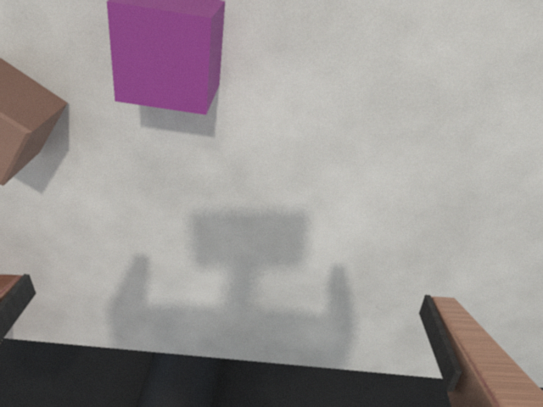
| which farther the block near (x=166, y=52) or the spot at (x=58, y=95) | The spot at (x=58, y=95). |
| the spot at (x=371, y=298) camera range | 0.248 m. |
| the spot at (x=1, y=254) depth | 0.240 m. |
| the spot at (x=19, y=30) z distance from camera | 0.167 m. |
